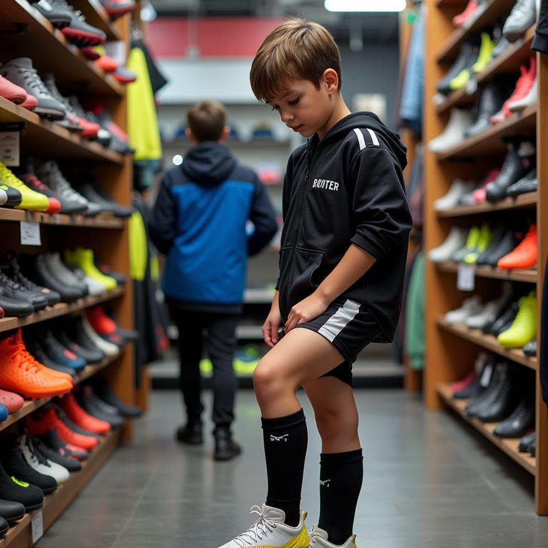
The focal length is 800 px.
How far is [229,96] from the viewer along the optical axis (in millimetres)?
7434

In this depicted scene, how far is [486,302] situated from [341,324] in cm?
283

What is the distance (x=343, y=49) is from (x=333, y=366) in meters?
9.29

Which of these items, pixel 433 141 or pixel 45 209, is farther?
pixel 433 141

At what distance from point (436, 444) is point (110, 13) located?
8.49ft

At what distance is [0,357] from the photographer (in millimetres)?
2393

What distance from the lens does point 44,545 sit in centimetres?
249

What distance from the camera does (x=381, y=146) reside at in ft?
6.67

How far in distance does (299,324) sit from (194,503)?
1.23 m

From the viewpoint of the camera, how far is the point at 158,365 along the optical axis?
5.87m

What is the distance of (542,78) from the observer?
2750mm

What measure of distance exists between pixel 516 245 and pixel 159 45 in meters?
7.13

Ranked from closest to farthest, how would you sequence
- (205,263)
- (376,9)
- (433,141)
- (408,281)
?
(205,263)
(433,141)
(408,281)
(376,9)

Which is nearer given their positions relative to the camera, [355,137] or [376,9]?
[355,137]

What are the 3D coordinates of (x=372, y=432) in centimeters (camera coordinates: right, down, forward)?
(52, 83, 418)

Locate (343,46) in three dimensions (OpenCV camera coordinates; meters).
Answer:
(0.92, -3.00, 10.65)

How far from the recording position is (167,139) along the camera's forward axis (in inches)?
275

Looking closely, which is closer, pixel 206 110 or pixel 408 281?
pixel 206 110

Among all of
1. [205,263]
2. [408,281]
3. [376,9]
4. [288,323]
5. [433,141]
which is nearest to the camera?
[288,323]

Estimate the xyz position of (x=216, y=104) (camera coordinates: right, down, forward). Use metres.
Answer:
(-0.28, -0.81, 3.85)

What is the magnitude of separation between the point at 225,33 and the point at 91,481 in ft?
23.8

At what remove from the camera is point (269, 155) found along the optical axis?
7.44 m

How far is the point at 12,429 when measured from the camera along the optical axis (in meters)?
2.85
